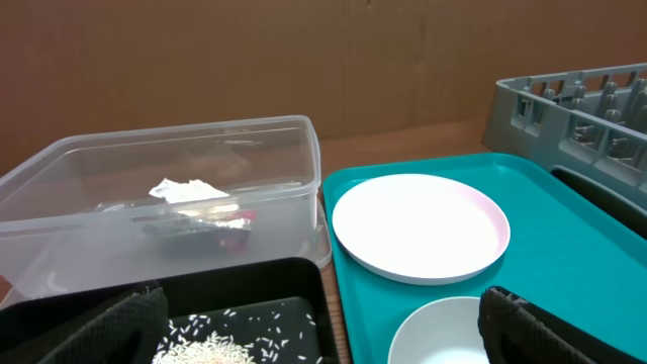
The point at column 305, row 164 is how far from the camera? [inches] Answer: Approx. 17 in.
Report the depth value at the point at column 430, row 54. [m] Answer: Approx. 0.60 m.
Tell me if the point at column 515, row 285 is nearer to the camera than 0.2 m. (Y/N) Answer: N.
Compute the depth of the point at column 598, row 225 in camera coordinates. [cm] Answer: Approx. 36 cm.
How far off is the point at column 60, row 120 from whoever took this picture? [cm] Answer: Approx. 53 cm.
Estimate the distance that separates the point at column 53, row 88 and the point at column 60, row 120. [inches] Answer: Approx. 2 in.
